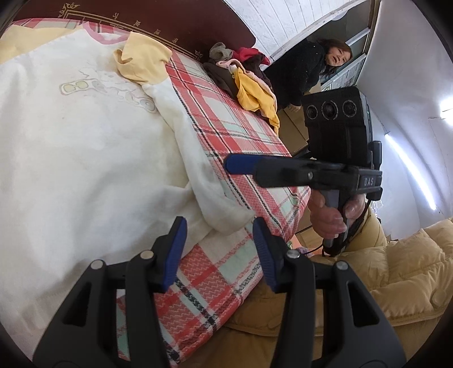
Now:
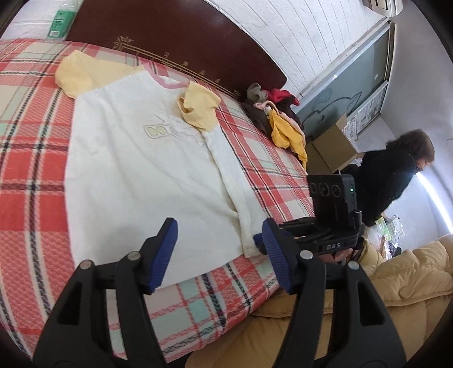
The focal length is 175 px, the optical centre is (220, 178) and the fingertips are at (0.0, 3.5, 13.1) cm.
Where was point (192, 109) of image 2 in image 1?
[131, 58]
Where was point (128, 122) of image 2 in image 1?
[43, 83]
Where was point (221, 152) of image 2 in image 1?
[168, 109]
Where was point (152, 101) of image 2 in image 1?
[81, 57]
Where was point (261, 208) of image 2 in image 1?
[224, 179]
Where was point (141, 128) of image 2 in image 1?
[56, 87]
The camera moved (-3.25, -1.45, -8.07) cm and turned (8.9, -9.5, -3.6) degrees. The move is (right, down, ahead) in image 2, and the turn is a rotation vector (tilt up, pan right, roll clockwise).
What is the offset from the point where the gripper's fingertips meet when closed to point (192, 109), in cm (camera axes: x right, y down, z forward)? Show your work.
In image 1: (131, 58)
Lens distortion: too large to triangulate
Depth ≈ 30.6 cm
Right of the camera ≈ -5.1 cm
Down from the camera ≈ -13.0 cm
Offset = (right, down, depth) - fingertips = (-5.1, -13.0, 30.6) - (0.0, 3.5, 13.1) = (-5.1, -16.5, 17.5) cm
Between the fingers? no
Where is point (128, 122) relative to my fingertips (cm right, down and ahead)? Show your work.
In image 1: (43, 83)
Lens distortion: too large to triangulate
Depth ≈ 20.8 cm
Right of the camera ≈ -12.5 cm
Down from the camera ≈ -7.8 cm
Offset = (right, down, depth) - fingertips = (-12.5, -7.8, 20.8) - (0.0, 3.5, 13.1) = (-12.5, -11.3, 7.7) cm
Between the fingers? no
